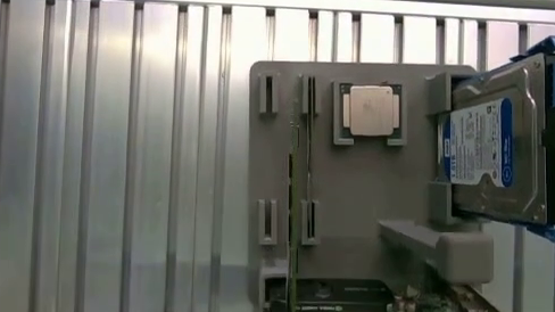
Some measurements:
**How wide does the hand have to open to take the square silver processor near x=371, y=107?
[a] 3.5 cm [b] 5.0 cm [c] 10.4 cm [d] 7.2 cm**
[b] 5.0 cm

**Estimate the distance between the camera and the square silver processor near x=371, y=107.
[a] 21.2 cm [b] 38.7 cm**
[b] 38.7 cm

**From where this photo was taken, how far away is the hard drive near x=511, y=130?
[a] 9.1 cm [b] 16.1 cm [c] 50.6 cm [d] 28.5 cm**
[d] 28.5 cm

